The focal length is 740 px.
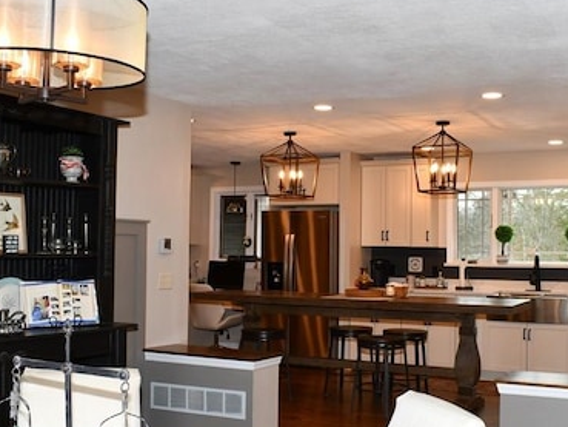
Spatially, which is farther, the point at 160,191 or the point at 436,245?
the point at 436,245

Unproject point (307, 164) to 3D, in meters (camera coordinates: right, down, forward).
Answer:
(0.22, -0.45, 6.77)

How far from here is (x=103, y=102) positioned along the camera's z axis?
16.4 feet

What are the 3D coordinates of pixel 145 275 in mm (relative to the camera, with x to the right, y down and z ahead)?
(-953, 429, 5205)

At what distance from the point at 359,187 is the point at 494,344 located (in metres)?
2.29

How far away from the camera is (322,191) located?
8.27 m

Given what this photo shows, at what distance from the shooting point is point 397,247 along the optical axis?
8.35m

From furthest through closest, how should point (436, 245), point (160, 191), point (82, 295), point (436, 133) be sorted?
point (436, 245) > point (436, 133) > point (160, 191) > point (82, 295)

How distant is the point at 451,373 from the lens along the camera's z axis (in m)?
6.28

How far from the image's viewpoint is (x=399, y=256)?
8488mm

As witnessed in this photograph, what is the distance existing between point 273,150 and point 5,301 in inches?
150

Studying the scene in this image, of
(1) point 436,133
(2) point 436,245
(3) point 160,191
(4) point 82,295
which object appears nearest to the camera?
(4) point 82,295

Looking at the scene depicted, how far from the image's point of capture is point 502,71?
14.0 ft

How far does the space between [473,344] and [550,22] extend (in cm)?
344

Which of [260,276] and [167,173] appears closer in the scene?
[167,173]

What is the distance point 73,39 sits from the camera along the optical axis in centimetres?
188

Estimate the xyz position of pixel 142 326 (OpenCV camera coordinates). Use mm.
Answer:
(-979, 785, 5222)

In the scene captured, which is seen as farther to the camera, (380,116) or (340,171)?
(340,171)

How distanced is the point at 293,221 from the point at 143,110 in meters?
3.39

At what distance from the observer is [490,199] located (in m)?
7.95

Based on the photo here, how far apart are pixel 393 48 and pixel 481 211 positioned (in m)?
4.53

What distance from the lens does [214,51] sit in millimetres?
4066

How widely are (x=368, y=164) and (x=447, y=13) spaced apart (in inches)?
196
